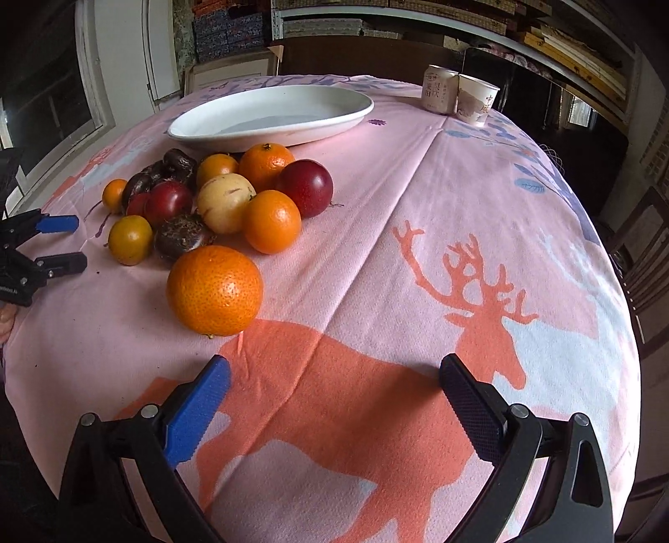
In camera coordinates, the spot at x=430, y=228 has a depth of 16.7cm.
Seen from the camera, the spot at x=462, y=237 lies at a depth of 16.1cm.
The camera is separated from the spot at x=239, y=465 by 8.1cm.
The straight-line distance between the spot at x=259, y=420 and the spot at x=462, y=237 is 16.4cm.
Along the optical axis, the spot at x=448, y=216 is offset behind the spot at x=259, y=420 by 7.9cm.
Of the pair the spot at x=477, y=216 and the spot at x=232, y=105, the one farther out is the spot at x=232, y=105.
